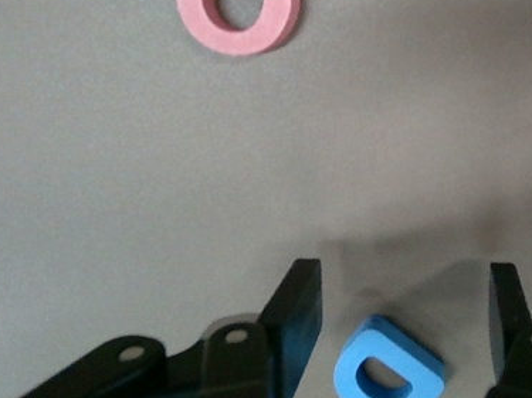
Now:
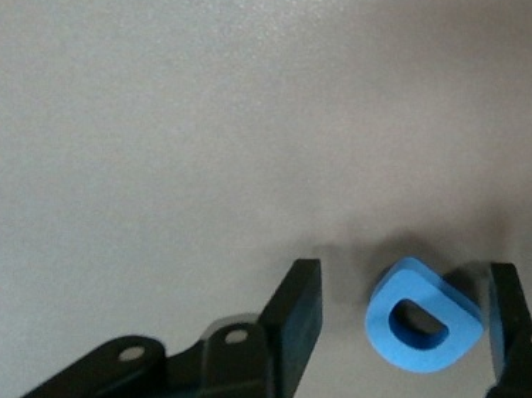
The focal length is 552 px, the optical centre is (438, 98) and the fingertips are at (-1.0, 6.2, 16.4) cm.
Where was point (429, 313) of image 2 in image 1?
[393, 370]
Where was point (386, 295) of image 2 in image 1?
[354, 351]
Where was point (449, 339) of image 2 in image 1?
[412, 394]
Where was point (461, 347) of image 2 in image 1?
out of view
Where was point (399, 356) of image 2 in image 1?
out of view
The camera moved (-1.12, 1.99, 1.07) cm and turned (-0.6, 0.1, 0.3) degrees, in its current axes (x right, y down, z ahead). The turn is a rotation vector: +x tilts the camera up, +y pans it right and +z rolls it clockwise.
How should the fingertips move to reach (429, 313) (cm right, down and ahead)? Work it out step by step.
Match in image 1: (393, 370)
Lens distortion: small
With the camera's turn undone = (393, 370) rotated by (0.6, -0.1, -0.3) degrees = (394, 363)
Disparity in y = 363 - 313 = 50 px
Pixels from centre = 363 - 98 = 265 px
Depth = (focal length * move down - pixels from centre * move ahead) / disparity = (552 * 1.99 - 265 * 1.07) / 50 = (1098.48 - 283.55) / 50 = 814.93 / 50 = 16.3 cm
Right of the camera = (x - centre x) * depth / focal length = (429 - 438) * 16.3 / 552 = -0.3 cm
Down from the camera = (y - centre y) * depth / focal length = (313 - 98) * 16.3 / 552 = 6.3 cm
From the fingertips = (right, down, depth) - fingertips = (-0.3, 6.3, 16.3) - (-1.0, 6.2, 16.4) = (0.7, 0.1, -0.1) cm
Between the fingers? yes
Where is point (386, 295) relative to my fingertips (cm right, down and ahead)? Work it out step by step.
Match in image 1: (354, 351)
Lens distortion: small
With the camera's turn undone = (354, 351) rotated by (0.6, -0.1, -0.3) degrees = (355, 345)
Disparity in y = 345 - 295 = 50 px
Pixels from centre = 345 - 98 = 247 px
Depth = (focal length * move down - pixels from centre * move ahead) / disparity = (552 * 1.99 - 247 * 1.07) / 50 = (1098.48 - 264.29) / 50 = 834.19 / 50 = 16.7 cm
Right of the camera = (x - centre x) * depth / focal length = (386 - 438) * 16.7 / 552 = -1.6 cm
Down from the camera = (y - centre y) * depth / focal length = (295 - 98) * 16.7 / 552 = 6.0 cm
From the fingertips = (right, down, depth) - fingertips = (-1.6, 6.0, 16.7) - (-1.0, 6.2, 16.4) = (-0.6, -0.2, 0.3) cm
Between the fingers? yes
